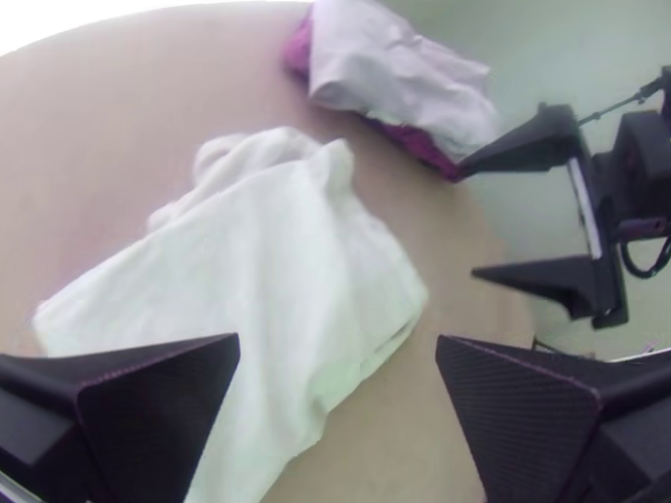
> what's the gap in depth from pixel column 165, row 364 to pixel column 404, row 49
about 290 millimetres
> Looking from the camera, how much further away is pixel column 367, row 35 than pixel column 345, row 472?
about 76 millimetres
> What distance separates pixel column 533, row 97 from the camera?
about 1276 millimetres
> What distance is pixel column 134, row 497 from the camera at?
about 46 millimetres
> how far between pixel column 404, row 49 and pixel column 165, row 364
about 417 millimetres
